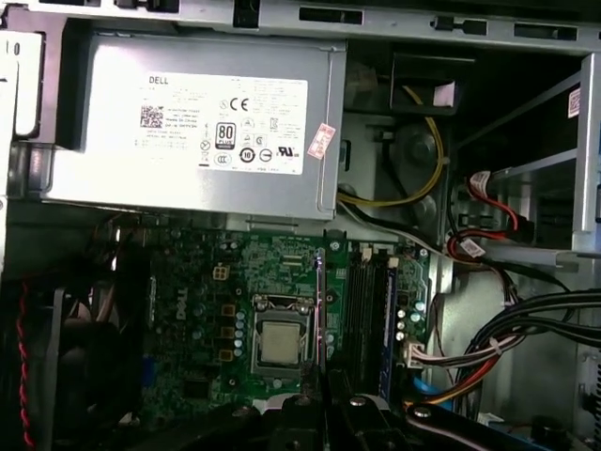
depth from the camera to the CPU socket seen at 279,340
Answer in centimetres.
30.0 cm
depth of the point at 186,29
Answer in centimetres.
16.4 cm
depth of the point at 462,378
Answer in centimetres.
25.9 cm
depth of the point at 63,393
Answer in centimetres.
18.2 cm
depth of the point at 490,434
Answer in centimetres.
9.1 cm
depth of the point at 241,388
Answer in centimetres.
30.5 cm
